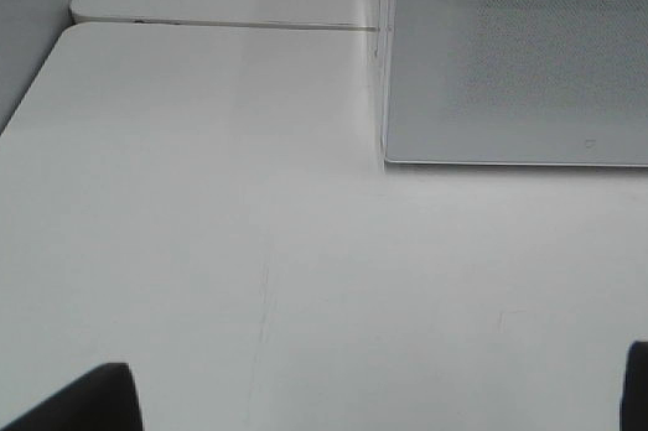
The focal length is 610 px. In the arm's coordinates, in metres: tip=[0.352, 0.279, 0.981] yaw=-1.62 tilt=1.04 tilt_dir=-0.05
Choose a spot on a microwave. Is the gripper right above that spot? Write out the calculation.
Microwave: at (574, 77)
Where the gripper would land: below the image
Offset right in the image ≈ 0.149 m
Offset up in the image ≈ 0.343 m
Image right, in the arm's axes = (cos(yaw), sin(yaw)) = (cos(-1.62), sin(-1.62)) = (-0.049, -0.999)
Image up, in the arm's axes = (-sin(yaw), cos(yaw)) = (0.999, -0.049)
Move = offset right × image right + offset up × image up = 0.149 × (-0.049, -0.999) + 0.343 × (0.999, -0.049) = (0.335, -0.166) m
New position = tip + move = (0.352, 0.279) + (0.335, -0.166) = (0.687, 0.113) m
Distance to move = √(0.335² + (-0.166)²) = 0.374 m
Lined up (within 0.02 m)? 0.374 ≥ 0.02, so no
